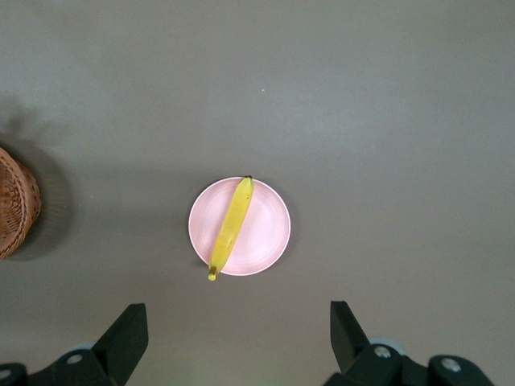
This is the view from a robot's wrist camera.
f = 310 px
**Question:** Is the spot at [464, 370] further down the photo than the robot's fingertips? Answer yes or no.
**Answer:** yes

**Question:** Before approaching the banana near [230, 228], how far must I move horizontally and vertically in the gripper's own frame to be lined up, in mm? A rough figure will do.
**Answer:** 40 mm left / 54 mm down

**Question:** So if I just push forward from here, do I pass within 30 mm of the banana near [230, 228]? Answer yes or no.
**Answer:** no

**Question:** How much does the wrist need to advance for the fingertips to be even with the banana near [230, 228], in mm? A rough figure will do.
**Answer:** about 422 mm

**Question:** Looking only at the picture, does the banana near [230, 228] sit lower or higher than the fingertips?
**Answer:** higher

